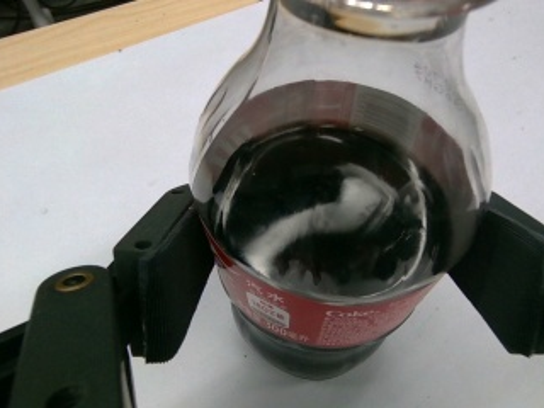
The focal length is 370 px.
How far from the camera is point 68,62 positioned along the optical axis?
28.5 cm

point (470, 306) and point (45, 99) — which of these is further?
point (45, 99)

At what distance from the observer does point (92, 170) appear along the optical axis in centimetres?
20.5

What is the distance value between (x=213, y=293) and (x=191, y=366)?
31mm

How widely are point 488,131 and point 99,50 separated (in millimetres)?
281

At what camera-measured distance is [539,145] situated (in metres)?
0.208

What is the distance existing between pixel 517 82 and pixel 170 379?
27.4cm

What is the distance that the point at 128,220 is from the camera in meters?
0.187

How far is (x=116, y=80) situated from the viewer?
0.806 ft

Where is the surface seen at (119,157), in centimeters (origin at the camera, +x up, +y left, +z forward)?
(2.6, 8.3, 21.0)

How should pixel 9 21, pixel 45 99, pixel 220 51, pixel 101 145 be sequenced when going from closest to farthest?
pixel 101 145 → pixel 45 99 → pixel 220 51 → pixel 9 21

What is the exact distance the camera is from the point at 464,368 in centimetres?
14.3

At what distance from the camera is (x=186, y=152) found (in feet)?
0.690

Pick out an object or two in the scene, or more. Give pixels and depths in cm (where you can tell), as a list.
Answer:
- white table (53, 170): 20.6 cm
- cola bottle (340, 211)

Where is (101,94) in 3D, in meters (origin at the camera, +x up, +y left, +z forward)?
(0.068, 0.106, 0.239)

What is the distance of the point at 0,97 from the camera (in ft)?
0.785

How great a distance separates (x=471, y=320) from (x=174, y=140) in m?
0.178

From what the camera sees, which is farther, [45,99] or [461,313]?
[45,99]
